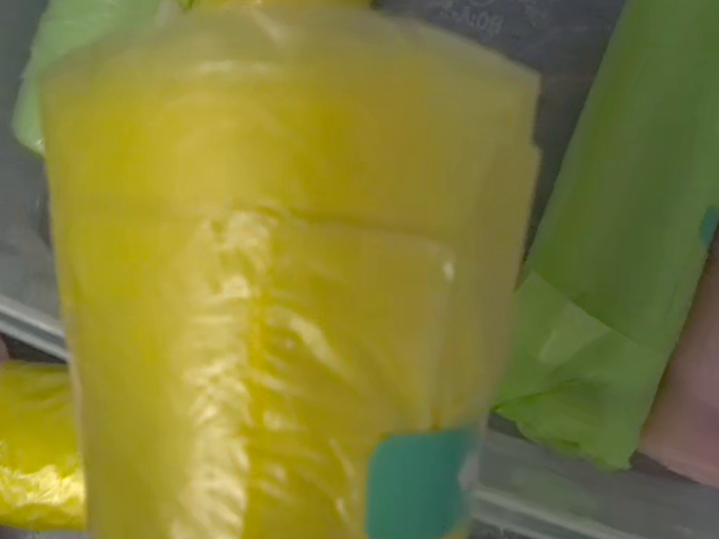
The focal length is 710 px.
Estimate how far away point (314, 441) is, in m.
0.064
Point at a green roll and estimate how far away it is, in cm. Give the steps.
Pixel: (654, 163)
Edge pixels: (558, 176), (713, 235)
Size in pixels = sqrt((713 - 558)**2 + (235 - 176)**2) = 166 px
True size ~ 4.8 cm
Depth = focal length * true size / size in pixels = 710 * 4.8 / 166 = 20.5 cm
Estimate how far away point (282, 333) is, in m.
0.063
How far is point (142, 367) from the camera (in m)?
0.066
